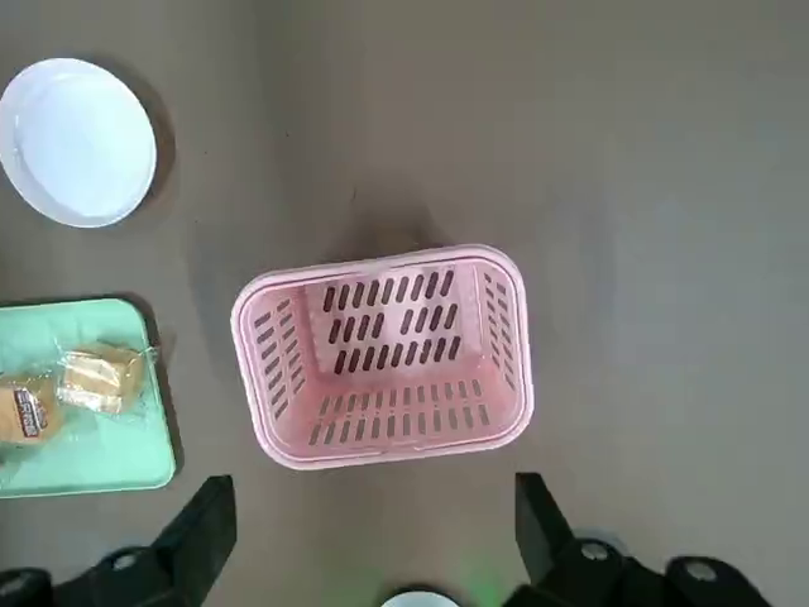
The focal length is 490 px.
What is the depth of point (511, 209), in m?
0.573
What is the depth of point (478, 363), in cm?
61.5
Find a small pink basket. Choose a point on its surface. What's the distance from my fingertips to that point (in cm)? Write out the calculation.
Where the fingertips would meet: pixel (379, 477), depth ≈ 15.6 cm
Small pink basket: pixel (378, 436), depth ≈ 51.6 cm
Ahead = object depth - fingertip depth = 51.6 - 15.6 = 36.0 cm
Right of the fingertips ≈ -2.0 cm
Down from the fingertips ≈ 8.4 cm
Straight-line distance = √(ahead² + right² + down²) = √(36.0² + (-2.0)² + 8.4²) = 37.0 cm
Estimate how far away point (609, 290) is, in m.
0.591
